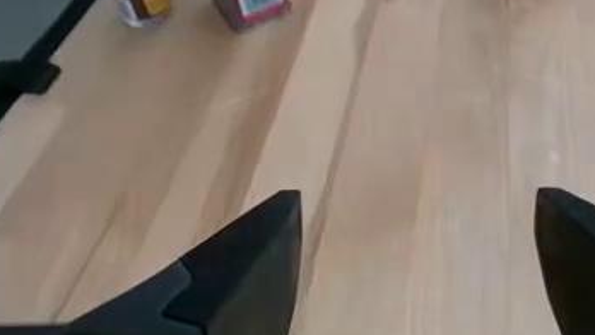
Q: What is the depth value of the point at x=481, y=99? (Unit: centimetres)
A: 32.4 centimeters
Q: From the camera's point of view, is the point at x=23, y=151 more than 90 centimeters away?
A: no
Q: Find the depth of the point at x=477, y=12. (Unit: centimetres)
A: 37.4 centimeters
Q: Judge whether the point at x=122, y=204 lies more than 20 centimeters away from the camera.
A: yes
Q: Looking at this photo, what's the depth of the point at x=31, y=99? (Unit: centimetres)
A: 39.6 centimeters
